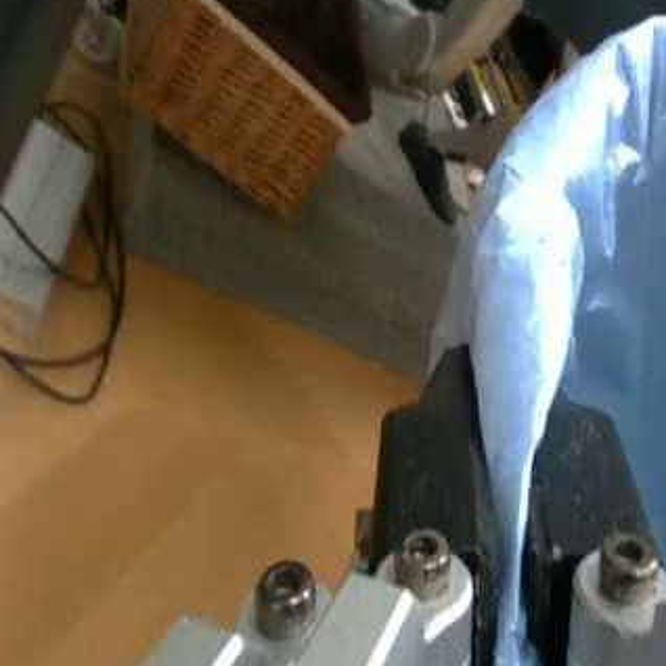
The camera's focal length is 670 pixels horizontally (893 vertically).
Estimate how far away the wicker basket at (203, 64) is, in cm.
93.4
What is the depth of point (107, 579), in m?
0.78
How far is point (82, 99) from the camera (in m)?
1.07
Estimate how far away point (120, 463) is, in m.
0.86
